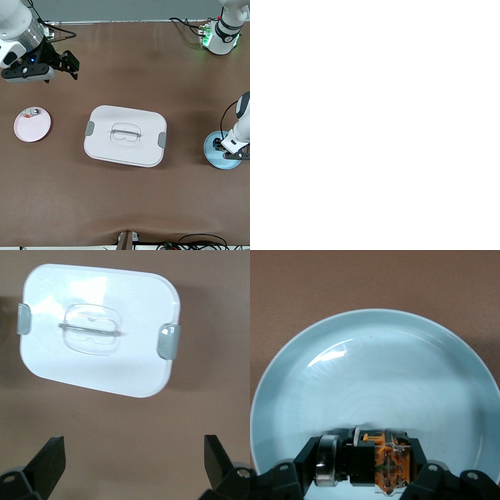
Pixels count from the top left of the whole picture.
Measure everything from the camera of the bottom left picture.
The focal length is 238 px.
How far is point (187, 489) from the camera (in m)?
0.627
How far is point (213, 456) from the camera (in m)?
0.124
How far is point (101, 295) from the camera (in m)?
0.461
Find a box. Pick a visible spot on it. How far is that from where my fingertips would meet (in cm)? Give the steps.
Where the fingertips would meet: pixel (134, 440), depth ≈ 16.4 cm
Box: pixel (94, 371), depth ≈ 48.2 cm
Ahead = object depth - fingertip depth = 48.2 - 16.4 = 31.8 cm
Right of the fingertips ≈ -10.2 cm
Down from the fingertips ≈ -2.5 cm
Total distance = √(ahead² + right² + down²) = √(31.8² + (-10.2)² + (-2.5)²) = 33.5 cm
